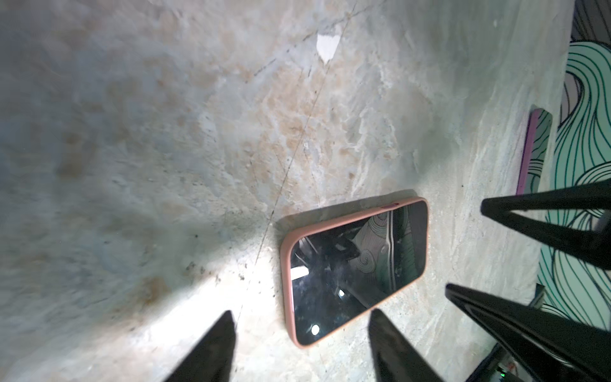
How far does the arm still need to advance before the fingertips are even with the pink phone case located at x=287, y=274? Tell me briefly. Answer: Close to 0.033 metres.
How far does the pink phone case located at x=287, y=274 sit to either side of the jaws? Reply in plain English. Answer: For the pink phone case located at x=287, y=274: 0.007 metres to the left.
